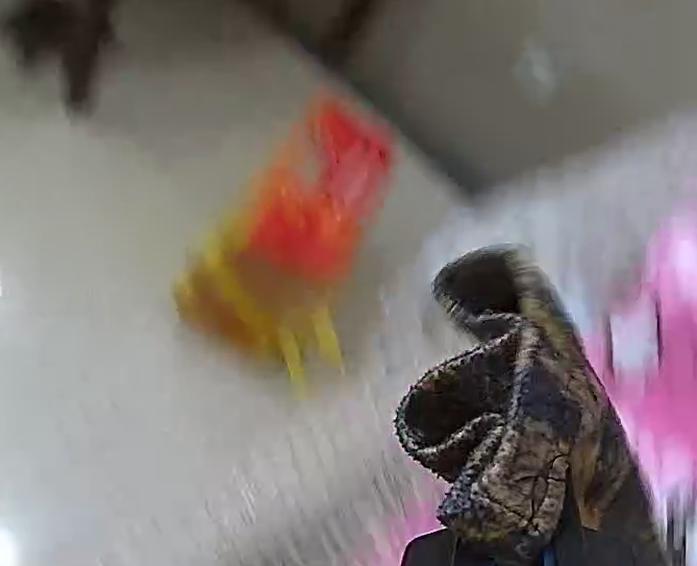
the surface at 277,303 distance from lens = 0.94 m.
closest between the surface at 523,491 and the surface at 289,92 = The surface at 523,491.
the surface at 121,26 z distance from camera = 1.43 m.
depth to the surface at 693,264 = 0.32 m.
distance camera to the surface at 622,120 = 1.22 m.
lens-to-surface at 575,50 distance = 1.24 m.
